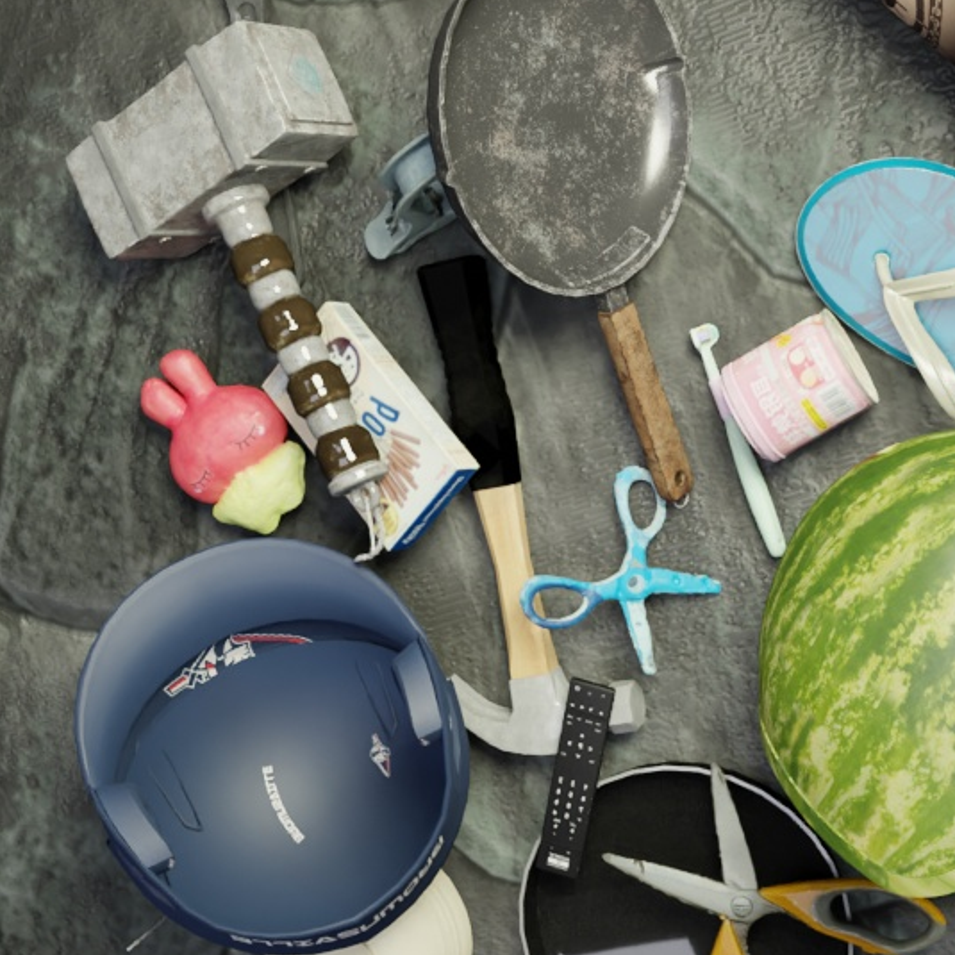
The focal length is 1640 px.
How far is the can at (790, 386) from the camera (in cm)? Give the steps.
Edge pixels: (737, 423), (859, 353)
True span across the view ~ 8.6 cm
Apparent span = sqrt((859 - 737)**2 + (423 - 353)**2) = 141 px
Distance from the camera = focal length * true span / apparent span = 1640 * 8.6 / 141 = 100.0 cm
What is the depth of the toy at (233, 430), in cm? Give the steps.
Edge pixels: (146, 379), (298, 506)
True span across the view ~ 13.5 cm
Apparent span = sqrt((298 - 146)**2 + (506 - 379)**2) = 198 px
Distance from the camera = focal length * true span / apparent span = 1640 * 13.5 / 198 = 111.8 cm
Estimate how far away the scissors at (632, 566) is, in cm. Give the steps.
Edge pixels: (649, 471), (525, 616)
True span across the view ~ 12.2 cm
Apparent span = sqrt((649 - 525)**2 + (616 - 471)**2) = 191 px
Distance from the camera = focal length * true span / apparent span = 1640 * 12.2 / 191 = 104.8 cm
